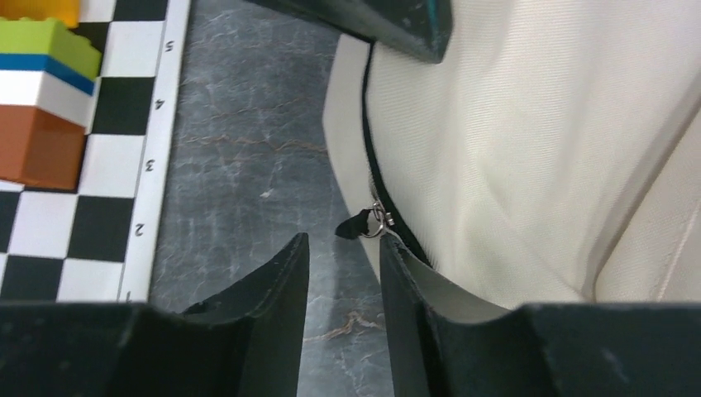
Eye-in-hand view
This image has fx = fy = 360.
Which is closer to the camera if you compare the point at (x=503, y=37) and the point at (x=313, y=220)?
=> the point at (x=503, y=37)
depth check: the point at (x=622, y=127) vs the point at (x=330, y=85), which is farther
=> the point at (x=330, y=85)
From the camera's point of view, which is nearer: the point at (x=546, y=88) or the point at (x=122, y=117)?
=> the point at (x=546, y=88)
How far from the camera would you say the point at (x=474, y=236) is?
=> 0.163 m
